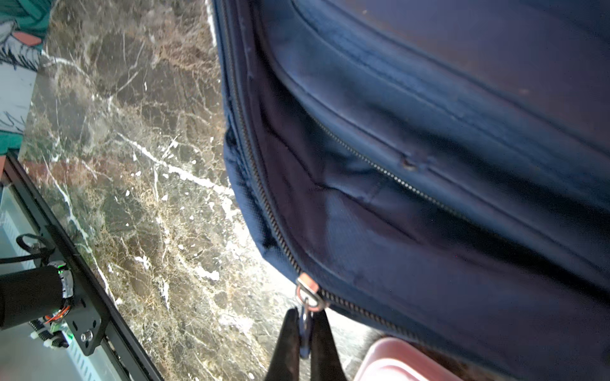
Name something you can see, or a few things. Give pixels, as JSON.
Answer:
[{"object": "teeth", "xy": [264, 197]}]

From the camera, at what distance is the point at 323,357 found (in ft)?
0.216

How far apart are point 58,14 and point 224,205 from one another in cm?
42.6

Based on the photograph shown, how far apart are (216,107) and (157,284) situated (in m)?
0.198

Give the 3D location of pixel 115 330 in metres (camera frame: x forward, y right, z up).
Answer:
(0.276, -0.243, -0.162)

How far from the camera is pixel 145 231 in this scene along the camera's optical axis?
0.829 ft

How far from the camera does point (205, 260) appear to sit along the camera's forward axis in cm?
21.5

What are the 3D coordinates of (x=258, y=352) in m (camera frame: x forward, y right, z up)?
(0.191, -0.040, -0.130)

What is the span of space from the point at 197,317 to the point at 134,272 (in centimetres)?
11.0

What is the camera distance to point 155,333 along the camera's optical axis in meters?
0.246

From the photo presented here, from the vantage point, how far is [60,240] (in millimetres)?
328

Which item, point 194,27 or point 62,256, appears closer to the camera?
point 194,27

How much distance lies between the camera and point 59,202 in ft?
1.101

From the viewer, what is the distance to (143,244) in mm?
254

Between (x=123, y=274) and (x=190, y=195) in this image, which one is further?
(x=123, y=274)

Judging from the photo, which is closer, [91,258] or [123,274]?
[123,274]

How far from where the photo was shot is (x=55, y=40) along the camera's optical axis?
0.336 metres

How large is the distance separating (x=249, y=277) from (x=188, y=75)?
0.202 metres
